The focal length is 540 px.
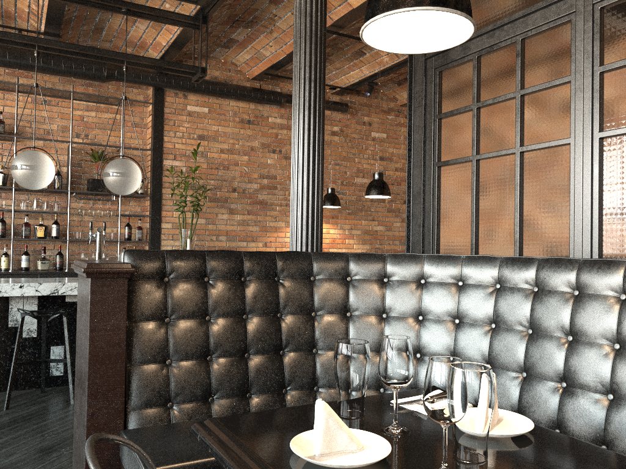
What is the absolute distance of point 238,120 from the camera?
23.8ft

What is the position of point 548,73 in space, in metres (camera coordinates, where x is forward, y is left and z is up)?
(2.73, -1.19, 0.81)

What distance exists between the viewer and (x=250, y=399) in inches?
95.3

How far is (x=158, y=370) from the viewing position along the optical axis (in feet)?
7.35

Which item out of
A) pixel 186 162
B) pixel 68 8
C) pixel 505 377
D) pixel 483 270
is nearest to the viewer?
pixel 505 377

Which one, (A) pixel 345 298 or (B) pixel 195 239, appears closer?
(A) pixel 345 298

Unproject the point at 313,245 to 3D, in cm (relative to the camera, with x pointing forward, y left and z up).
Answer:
(320, 0, -6)

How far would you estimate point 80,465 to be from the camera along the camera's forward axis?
2.18 m

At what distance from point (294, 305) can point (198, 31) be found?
13.8 ft

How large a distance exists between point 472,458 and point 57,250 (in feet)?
20.9

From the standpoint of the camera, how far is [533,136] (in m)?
2.80

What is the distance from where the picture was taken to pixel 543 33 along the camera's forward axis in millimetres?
2763

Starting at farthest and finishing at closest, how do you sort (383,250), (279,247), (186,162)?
1. (383,250)
2. (279,247)
3. (186,162)

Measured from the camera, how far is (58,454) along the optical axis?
3.15 metres

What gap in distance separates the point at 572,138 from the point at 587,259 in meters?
0.79

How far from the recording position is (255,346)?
8.09 feet

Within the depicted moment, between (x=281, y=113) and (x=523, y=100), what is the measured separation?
506cm

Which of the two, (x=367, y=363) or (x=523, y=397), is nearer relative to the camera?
(x=367, y=363)

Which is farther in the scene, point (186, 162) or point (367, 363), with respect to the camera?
point (186, 162)

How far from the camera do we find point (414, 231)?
3600 millimetres

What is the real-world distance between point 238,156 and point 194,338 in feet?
16.9

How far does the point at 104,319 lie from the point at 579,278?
182cm

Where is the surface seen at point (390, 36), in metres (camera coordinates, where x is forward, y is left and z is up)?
(1.51, -0.22, 0.55)
